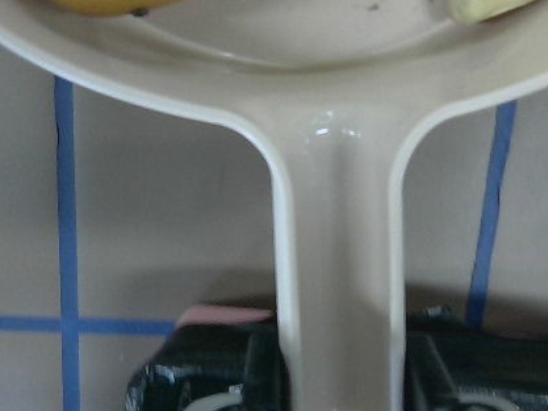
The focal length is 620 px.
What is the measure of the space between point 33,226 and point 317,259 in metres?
0.235

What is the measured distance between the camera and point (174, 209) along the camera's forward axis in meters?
0.335

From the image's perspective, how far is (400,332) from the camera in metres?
0.146

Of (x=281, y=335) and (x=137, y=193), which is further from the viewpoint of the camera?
(x=137, y=193)

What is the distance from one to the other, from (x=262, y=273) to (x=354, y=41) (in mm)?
171

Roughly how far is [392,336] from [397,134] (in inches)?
1.91

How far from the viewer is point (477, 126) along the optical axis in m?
0.329

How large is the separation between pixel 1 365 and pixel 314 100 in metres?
0.282

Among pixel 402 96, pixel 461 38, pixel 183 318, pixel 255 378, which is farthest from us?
pixel 183 318

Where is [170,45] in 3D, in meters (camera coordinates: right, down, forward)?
(-0.032, -0.050, 0.193)

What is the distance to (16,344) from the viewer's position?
1.149 ft

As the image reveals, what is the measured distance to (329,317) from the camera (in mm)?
149

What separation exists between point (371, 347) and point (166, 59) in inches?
4.12

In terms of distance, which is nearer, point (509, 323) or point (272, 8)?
point (272, 8)

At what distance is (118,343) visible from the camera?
13.65 inches

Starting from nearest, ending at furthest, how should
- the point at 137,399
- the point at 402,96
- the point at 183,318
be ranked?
the point at 402,96 < the point at 137,399 < the point at 183,318

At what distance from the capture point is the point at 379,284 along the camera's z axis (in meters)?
0.147

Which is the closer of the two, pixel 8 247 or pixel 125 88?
pixel 125 88

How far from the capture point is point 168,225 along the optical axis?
1.102 feet

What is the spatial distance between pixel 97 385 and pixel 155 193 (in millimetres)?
116

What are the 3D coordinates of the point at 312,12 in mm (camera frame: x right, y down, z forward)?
(12, -61, 196)

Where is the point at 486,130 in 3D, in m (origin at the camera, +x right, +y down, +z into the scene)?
(0.115, -0.041, 0.330)

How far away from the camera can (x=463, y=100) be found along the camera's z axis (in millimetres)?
145
